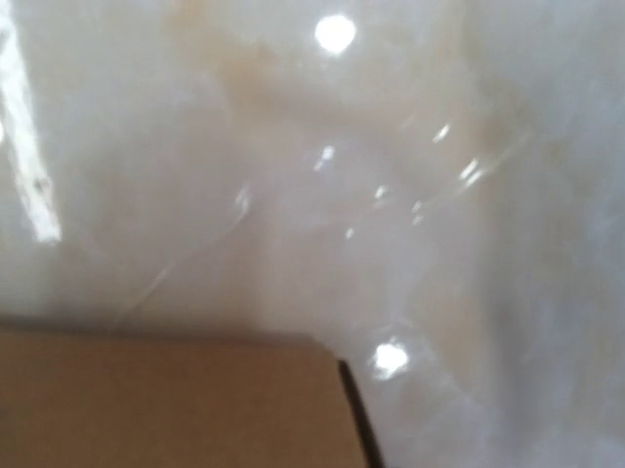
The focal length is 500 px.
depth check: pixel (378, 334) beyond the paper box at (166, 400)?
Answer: yep
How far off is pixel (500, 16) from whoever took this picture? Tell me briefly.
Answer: From the lens, pixel (500, 16) is about 10.6 centimetres away.
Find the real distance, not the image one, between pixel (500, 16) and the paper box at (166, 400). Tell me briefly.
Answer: Between pixel (500, 16) and the paper box at (166, 400), the distance is 11.0 centimetres.
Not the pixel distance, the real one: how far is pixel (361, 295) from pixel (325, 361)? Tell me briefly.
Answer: A string stretched from pixel (361, 295) to pixel (325, 361) would measure 1.8 centimetres.
